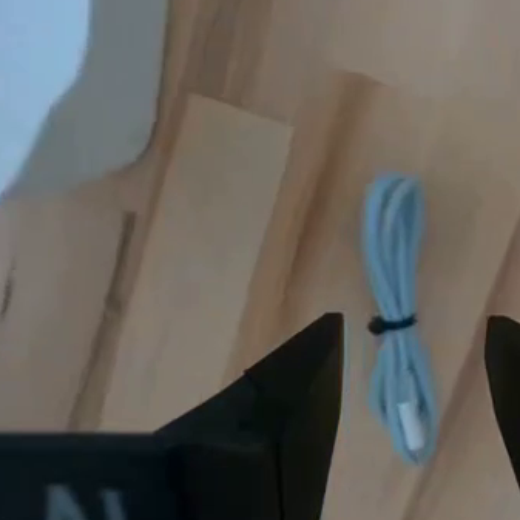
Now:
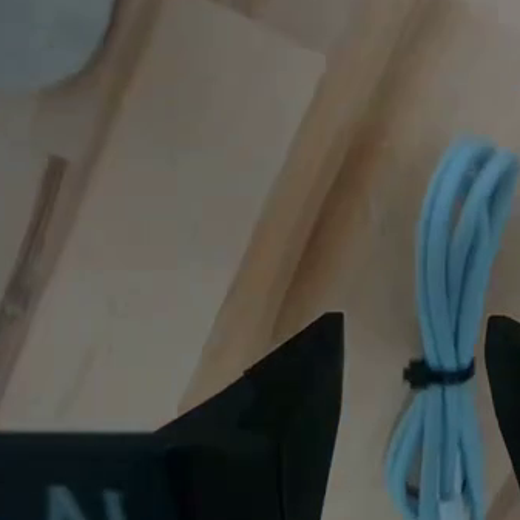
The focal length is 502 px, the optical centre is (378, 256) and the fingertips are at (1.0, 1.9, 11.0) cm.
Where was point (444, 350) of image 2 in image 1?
[391, 308]
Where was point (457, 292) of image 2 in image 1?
[392, 269]
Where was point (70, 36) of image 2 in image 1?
[131, 137]
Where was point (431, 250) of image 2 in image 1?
[369, 243]
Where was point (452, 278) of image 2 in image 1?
[389, 263]
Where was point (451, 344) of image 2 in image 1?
[395, 303]
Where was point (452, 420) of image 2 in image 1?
[403, 355]
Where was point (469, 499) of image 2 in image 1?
[426, 413]
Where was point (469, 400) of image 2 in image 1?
[414, 340]
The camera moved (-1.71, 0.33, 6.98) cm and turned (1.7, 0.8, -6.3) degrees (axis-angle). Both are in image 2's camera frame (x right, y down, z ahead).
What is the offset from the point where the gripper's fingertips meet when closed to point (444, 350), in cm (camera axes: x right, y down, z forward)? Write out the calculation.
Match in image 1: (391, 308)
Lens distortion: small
With the camera's turn undone = (391, 308) rotated by (-1.7, -0.8, 6.3) degrees = (377, 324)
Parallax in x = 377 − 444 = -67 px
Pixels from centre = 377 − 378 = -1 px
Depth = (focal length × move right − pixels from centre × move ahead) / parallax = (502 × (-1.71) − (-1) × 6.98) / (-67) = (-858.42 − (-6.98)) / (-67) = -851.44 / (-67) = 12.7 cm
Right of the camera = (x − centre x) × depth / focal length = (444 − 378) × 12.7 / 502 = 1.7 cm
Down from the camera = (y − centre y) × depth / focal length = (350 − 256) × 12.7 / 502 = 2.4 cm
From the fingertips = (right, down, depth) − fingertips = (1.7, 2.4, 12.7) − (1.0, 1.9, 11.0) = (0.7, 0.5, 1.7) cm
Between the fingers? maybe
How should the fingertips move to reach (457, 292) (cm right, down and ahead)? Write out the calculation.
Match in image 1: (392, 269)
Lens distortion: small
With the camera's turn undone = (392, 269) rotated by (-1.7, -0.8, 6.3) degrees = (383, 285)
Parallax in x = 383 − 457 = -74 px
Pixels from centre = 383 − 378 = 5 px
Depth = (focal length × move right − pixels from centre × move ahead) / parallax = (502 × (-1.71) − 5 × 6.98) / (-74) = (-858.42 − 34.9) / (-74) = -893.32 / (-74) = 12.1 cm
Right of the camera = (x − centre x) × depth / focal length = (457 − 378) × 12.1 / 502 = 1.9 cm
Down from the camera = (y − centre y) × depth / focal length = (292 − 256) × 12.1 / 502 = 0.9 cm
From the fingertips = (right, down, depth) − fingertips = (1.9, 0.9, 12.1) − (1.0, 1.9, 11.0) = (0.9, -1.0, 1.1) cm
Between the fingers? maybe
